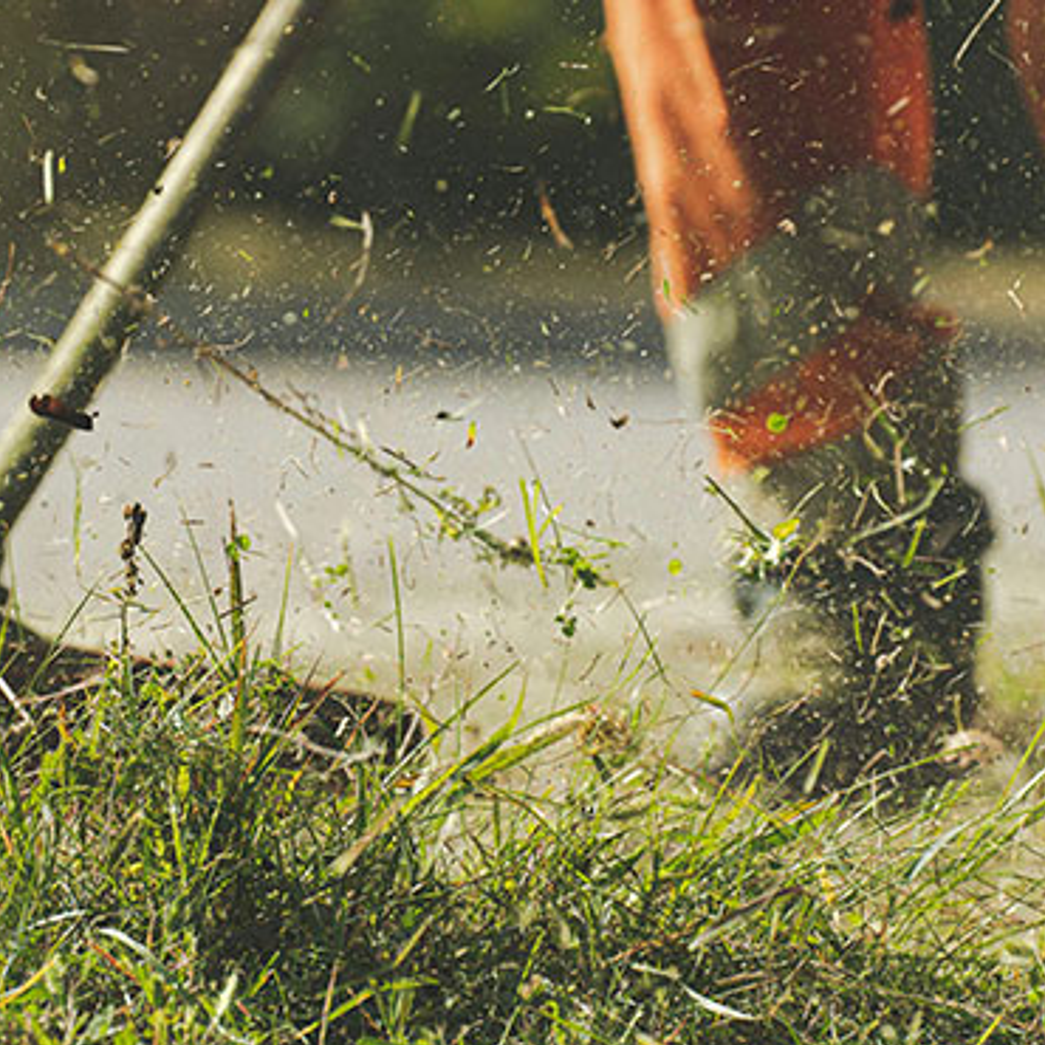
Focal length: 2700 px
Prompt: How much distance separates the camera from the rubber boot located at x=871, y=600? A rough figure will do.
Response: 1.6 m

